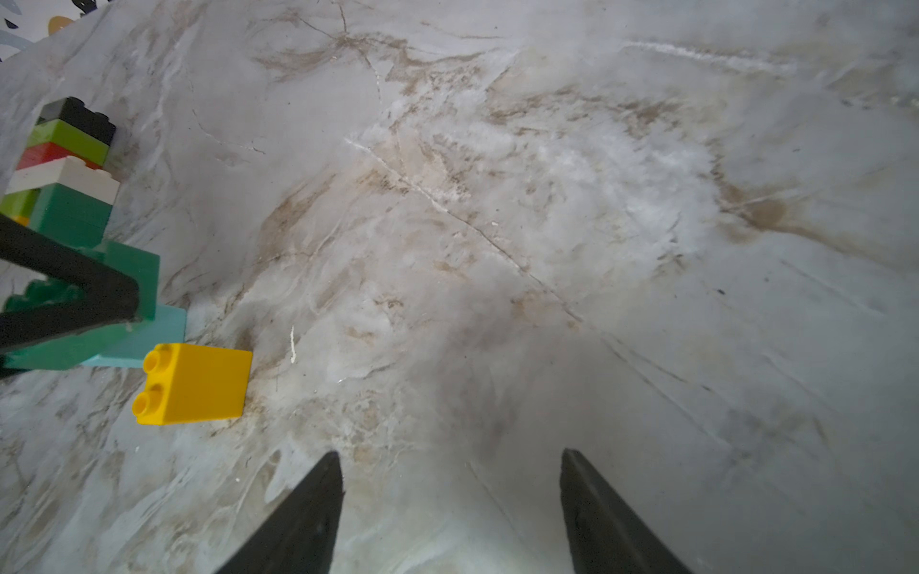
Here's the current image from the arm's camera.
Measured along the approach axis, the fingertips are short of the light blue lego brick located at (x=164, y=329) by 9 cm.
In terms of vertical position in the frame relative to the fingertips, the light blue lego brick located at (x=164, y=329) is further up.
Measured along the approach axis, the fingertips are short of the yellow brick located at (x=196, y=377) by 5 cm.
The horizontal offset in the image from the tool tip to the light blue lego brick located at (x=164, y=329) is 16 cm to the left.
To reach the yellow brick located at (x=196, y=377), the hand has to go left.
